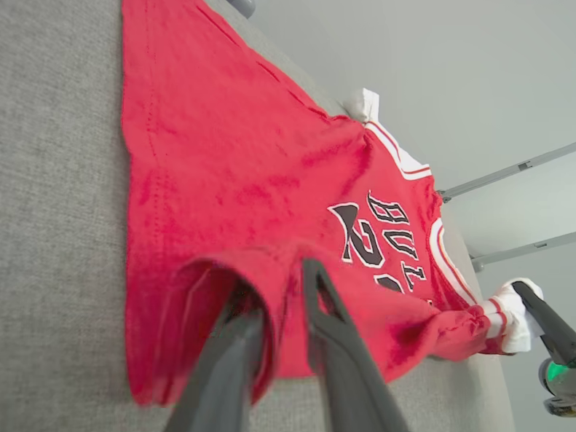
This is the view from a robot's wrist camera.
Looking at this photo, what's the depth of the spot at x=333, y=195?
25.9 centimeters

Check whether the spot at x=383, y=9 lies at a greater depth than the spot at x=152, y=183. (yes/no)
yes

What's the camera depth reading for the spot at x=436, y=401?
30.3 centimeters

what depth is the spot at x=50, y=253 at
11.2 centimeters

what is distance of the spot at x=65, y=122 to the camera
13.3 centimeters

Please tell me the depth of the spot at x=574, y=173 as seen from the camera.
115.8 centimeters

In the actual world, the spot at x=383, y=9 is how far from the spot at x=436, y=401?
63.0 centimeters

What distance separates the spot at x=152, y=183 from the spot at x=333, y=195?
14.2 centimeters

